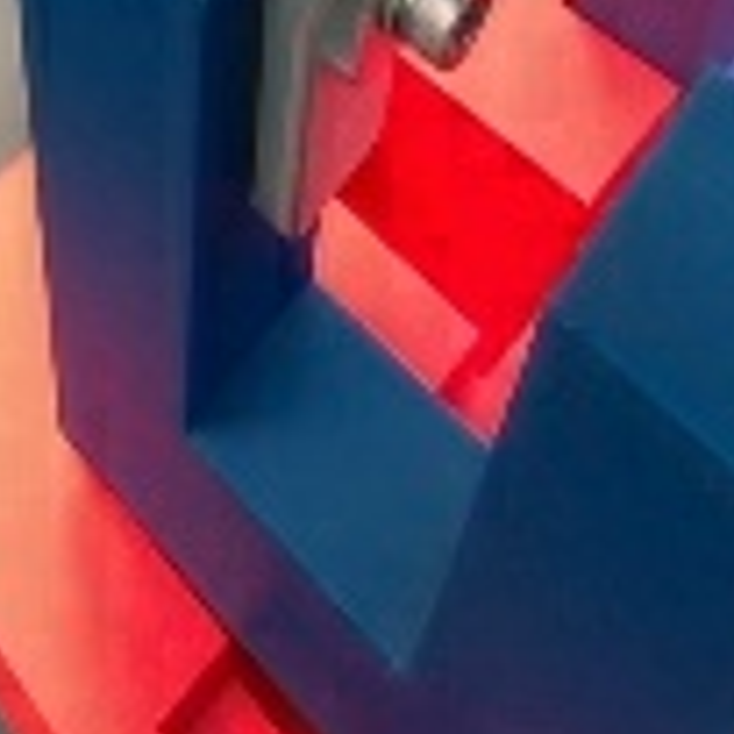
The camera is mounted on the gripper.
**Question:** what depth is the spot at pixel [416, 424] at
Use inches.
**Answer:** About 7.1 inches.

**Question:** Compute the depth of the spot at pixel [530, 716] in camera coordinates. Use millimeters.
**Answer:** About 144 millimeters.

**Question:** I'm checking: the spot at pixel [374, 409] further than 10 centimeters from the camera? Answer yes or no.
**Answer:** Yes.

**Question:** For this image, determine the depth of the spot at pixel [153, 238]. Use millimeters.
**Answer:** About 146 millimeters.

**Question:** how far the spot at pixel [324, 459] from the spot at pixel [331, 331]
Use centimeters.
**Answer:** About 1.8 centimeters.

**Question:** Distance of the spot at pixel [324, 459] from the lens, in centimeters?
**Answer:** About 17.4 centimeters.

